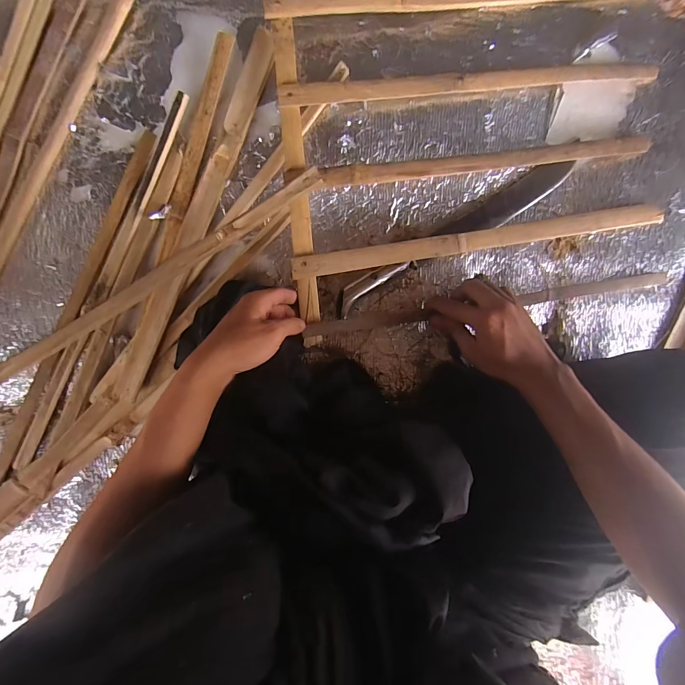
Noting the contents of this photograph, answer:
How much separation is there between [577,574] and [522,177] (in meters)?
0.492

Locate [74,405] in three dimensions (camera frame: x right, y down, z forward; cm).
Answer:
(-34.9, 8.3, 45.0)

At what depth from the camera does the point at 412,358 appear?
1.625 feet

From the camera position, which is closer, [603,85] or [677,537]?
[677,537]

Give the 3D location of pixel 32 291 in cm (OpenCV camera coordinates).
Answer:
(-39.3, -6.5, 43.9)

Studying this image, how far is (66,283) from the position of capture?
43.6 cm

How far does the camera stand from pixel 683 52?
473mm

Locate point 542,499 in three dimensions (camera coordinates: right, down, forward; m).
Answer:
(0.233, 0.183, 0.404)

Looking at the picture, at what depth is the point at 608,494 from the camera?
1.088 feet

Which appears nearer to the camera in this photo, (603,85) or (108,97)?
(108,97)

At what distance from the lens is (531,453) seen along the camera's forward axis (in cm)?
42.0

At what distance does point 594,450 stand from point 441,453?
5.89 inches

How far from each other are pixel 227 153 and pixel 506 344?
1.317ft

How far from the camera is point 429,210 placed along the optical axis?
47.3 centimetres

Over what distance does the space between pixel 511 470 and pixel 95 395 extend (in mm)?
534

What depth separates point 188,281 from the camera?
1.457 ft

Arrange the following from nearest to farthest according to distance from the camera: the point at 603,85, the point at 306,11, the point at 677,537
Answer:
1. the point at 677,537
2. the point at 306,11
3. the point at 603,85

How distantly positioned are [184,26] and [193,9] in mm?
30

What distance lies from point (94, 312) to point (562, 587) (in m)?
0.641

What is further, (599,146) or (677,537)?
(599,146)

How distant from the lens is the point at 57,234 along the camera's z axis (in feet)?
1.413

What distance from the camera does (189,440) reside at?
0.318 metres

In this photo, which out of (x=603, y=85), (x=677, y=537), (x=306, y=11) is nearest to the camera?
(x=677, y=537)
